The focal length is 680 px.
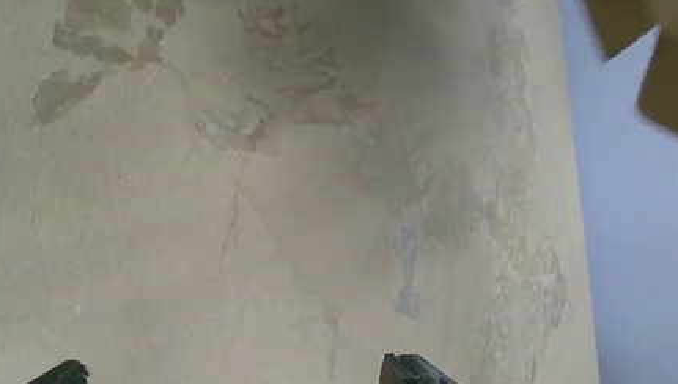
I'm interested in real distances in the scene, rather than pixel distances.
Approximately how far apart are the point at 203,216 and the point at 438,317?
8.25 inches

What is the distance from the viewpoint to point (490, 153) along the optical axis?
530mm

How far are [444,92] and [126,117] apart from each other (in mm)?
271

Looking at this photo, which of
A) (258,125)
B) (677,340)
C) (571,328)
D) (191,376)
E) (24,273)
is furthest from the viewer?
(677,340)

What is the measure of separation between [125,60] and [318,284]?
0.146 m

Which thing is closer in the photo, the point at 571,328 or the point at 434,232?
the point at 434,232

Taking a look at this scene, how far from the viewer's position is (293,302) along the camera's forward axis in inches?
12.77

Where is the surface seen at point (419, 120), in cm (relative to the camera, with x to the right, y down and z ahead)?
(5.0, -4.5, 44.5)

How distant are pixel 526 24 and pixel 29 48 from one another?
1.583 ft

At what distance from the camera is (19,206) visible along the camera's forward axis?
0.710 feet

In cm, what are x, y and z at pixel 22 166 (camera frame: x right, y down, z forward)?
(-10.6, -0.9, 21.9)

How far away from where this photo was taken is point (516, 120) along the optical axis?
1.904 feet

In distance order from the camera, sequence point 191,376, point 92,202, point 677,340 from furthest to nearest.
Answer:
point 677,340
point 191,376
point 92,202

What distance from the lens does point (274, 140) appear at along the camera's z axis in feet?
1.069

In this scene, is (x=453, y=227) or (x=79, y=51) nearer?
(x=79, y=51)

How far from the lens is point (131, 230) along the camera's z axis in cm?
25.2

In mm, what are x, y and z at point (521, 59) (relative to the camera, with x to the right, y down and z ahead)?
(153, -111, 601)

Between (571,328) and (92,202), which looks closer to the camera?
(92,202)

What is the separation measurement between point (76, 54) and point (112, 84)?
1.7cm

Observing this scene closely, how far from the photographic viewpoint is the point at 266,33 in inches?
13.00

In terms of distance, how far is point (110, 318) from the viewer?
23.9 cm

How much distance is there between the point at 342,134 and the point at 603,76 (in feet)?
1.473

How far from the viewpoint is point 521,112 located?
1.937ft
